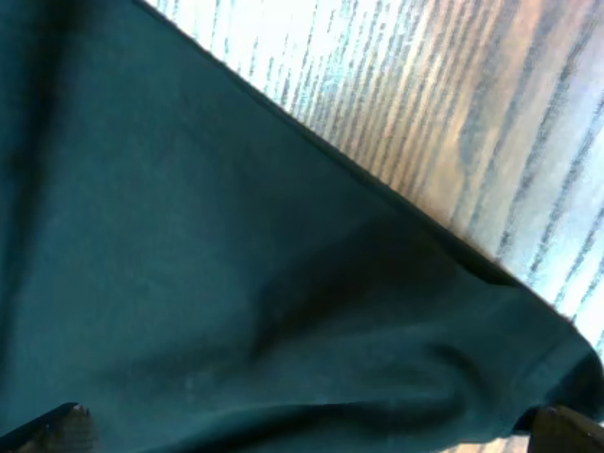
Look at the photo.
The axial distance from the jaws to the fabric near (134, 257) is 3.1 inches.
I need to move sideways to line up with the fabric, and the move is 2.5 inches left.
